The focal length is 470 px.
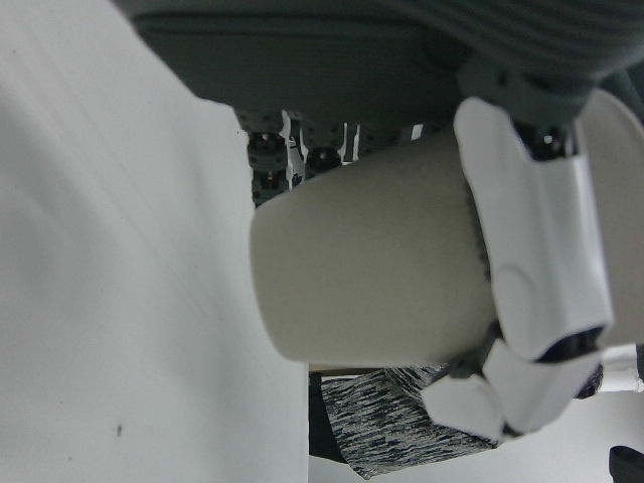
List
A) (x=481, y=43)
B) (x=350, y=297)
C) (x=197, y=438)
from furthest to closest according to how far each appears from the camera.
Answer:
(x=197, y=438) > (x=350, y=297) > (x=481, y=43)

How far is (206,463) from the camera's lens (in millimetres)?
462

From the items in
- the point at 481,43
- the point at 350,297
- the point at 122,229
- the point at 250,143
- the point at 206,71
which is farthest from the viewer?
the point at 122,229

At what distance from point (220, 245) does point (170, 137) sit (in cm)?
16.9

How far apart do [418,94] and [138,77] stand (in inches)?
13.38

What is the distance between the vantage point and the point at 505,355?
8.6cm

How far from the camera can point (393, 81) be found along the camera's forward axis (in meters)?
0.085

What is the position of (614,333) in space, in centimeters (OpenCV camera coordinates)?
(5.9, 1.9, 9.5)

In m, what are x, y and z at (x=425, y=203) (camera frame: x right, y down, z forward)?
(0.022, -0.008, 0.103)

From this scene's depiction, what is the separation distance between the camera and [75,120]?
282 mm

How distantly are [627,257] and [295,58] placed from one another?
74 millimetres

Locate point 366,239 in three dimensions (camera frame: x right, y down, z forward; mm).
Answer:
(10, 0, 106)

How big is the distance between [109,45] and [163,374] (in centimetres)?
25.3

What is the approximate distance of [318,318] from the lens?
0.372ft

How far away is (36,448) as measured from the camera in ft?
0.754

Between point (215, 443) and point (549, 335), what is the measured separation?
48.4cm

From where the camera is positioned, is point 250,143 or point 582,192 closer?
point 582,192

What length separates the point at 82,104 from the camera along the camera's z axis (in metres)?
0.289

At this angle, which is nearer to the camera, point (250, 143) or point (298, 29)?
point (298, 29)

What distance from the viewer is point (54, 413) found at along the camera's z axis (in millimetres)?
245

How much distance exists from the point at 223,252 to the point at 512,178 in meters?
0.517

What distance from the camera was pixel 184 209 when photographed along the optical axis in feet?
1.472

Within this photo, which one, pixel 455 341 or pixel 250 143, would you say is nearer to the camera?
pixel 455 341
